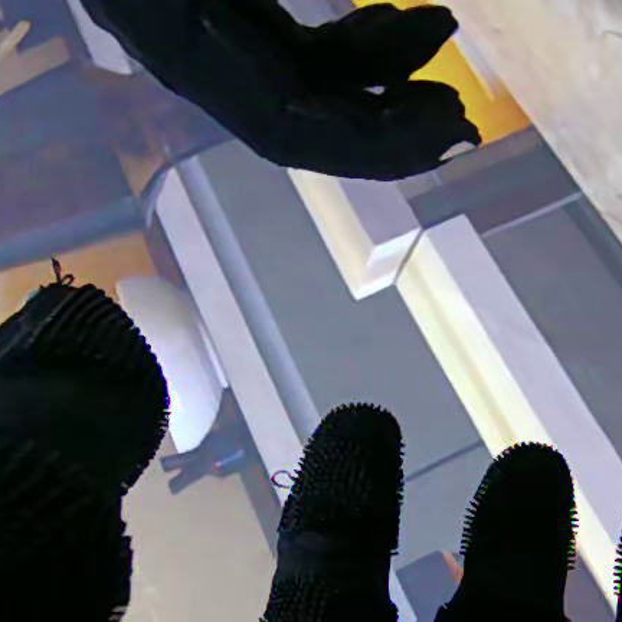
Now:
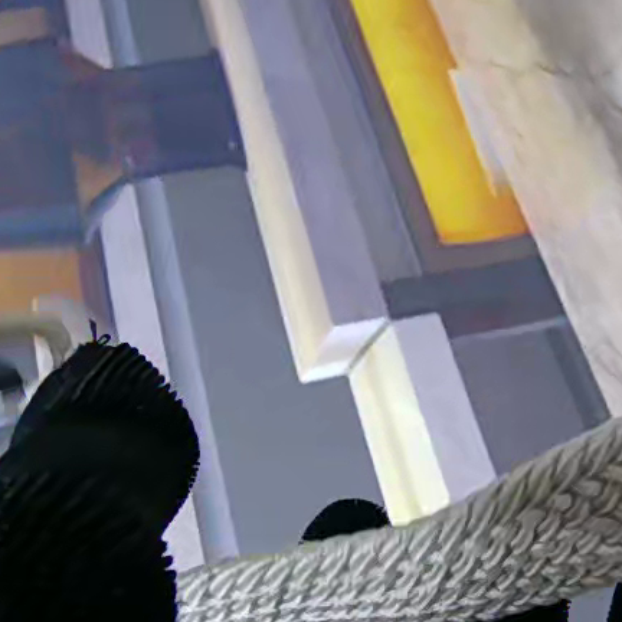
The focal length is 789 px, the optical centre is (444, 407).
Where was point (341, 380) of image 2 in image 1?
[391, 291]
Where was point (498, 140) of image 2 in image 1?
[485, 47]
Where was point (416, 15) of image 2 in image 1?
out of view
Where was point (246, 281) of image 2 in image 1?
[290, 225]
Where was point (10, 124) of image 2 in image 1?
[59, 142]
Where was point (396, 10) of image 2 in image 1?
out of view
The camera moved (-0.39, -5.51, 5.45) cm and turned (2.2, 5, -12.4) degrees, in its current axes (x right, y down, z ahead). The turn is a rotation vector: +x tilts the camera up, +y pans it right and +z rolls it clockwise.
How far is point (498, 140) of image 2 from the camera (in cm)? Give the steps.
In image 1: (485, 47)
Lens distortion: small
Corrected for the turn = (485, 47) rotated by (-2.2, -5, 12.4) degrees = (488, 94)
Shift in y = 94 - 140 = -46 px
Pixels from centre = 94 - 407 = -313 px
Depth = (focal length * move down - pixels from centre * move ahead) / shift = (789 * (-5.51) - (-313) * 5.45) / (-46) = (-4347.39 - (-1705.85)) / (-46) = -2641.54 / (-46) = 57.4 cm
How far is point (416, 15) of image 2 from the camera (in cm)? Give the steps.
In image 1: out of view, so can't triangulate
Depth ~ 63.2 cm
